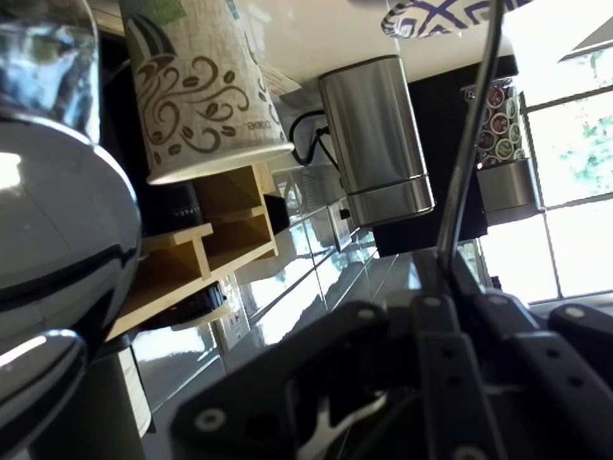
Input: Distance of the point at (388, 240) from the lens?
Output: 35.3 inches.
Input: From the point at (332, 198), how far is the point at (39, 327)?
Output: 40.6 inches.
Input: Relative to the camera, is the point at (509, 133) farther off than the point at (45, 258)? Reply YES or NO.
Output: YES.
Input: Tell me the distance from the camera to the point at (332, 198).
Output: 46.0 inches.
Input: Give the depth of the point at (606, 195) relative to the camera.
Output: 144.6 inches.
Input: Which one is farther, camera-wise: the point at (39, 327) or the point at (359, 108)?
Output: The point at (359, 108).
